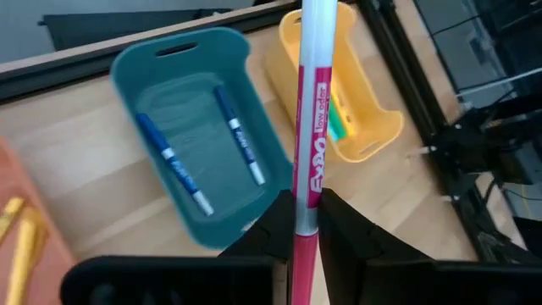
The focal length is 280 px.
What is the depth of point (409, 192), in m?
0.485
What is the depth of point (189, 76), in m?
0.331
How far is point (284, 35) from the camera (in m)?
0.369
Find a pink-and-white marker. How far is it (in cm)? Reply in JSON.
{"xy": [312, 119], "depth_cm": 8.4}
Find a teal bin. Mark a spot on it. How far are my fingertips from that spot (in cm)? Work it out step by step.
Where the fingertips would meet: pixel (298, 203), depth ~ 11.0 cm
Teal bin: pixel (182, 76), depth ~ 32.5 cm
Forward = object depth - fingertip depth = 32.5 - 11.0 = 21.5 cm
Right of the fingertips ~ -11.8 cm
Down from the fingertips ~ -11.2 cm
Total distance = sqrt(forward**2 + right**2 + down**2) = sqrt(21.5**2 + (-11.8)**2 + (-11.2)**2) = 27.0 cm
